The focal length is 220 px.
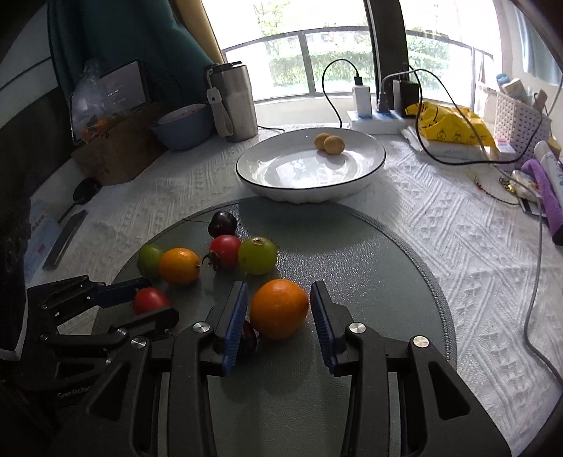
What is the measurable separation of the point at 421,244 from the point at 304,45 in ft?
6.241

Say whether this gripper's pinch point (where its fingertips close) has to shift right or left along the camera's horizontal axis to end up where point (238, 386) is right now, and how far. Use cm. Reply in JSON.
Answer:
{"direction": "left", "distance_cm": 2.5}

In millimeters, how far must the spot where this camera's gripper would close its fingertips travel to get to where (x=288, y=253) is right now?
49

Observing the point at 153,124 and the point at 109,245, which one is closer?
the point at 109,245

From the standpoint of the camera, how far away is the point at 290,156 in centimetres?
29.0

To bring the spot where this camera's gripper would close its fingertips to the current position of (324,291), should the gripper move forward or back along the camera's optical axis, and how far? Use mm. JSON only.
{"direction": "back", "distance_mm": 23}

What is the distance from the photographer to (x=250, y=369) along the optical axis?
0.112 m

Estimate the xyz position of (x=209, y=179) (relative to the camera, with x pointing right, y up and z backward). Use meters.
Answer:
(-0.103, 0.075, -0.306)

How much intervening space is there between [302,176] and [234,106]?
8.74 inches

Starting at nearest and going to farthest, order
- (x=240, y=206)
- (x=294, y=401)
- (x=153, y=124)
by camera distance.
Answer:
1. (x=294, y=401)
2. (x=240, y=206)
3. (x=153, y=124)

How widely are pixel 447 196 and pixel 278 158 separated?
0.223 m

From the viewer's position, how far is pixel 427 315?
109mm

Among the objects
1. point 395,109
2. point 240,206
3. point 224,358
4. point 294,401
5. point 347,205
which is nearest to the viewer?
point 224,358

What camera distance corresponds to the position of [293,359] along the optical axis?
0.370 feet

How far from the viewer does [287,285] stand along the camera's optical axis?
12.1 cm

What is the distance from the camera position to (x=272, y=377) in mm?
107

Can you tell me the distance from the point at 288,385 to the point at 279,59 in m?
2.050

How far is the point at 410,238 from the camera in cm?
15.9

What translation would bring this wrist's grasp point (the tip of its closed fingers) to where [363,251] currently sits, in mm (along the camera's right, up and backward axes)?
(65, 20, -31)

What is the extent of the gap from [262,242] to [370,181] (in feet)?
0.396

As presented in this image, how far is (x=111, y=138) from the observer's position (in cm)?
31.4

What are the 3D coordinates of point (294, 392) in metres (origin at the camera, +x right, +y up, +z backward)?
(0.009, -0.093, -0.097)

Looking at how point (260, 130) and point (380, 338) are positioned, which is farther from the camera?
point (260, 130)

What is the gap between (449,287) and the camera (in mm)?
118

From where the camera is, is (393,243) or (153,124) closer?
(393,243)

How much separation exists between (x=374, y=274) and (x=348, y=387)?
0.264 ft

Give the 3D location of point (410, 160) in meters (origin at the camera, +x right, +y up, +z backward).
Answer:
(0.175, 0.091, -0.239)
